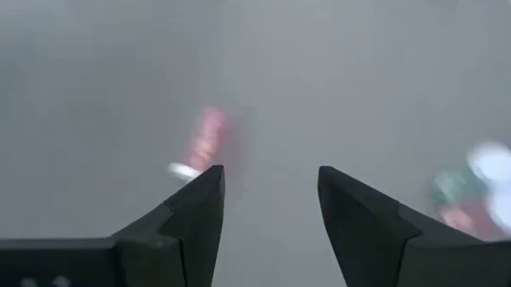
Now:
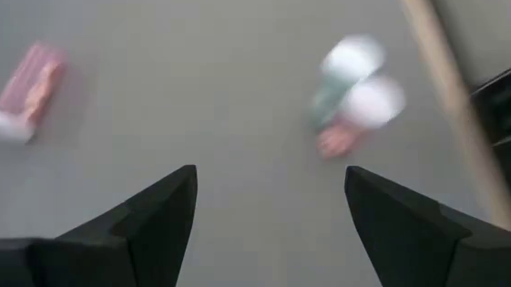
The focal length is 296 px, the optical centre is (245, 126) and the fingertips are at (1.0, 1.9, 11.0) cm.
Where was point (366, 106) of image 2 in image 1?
[505, 218]
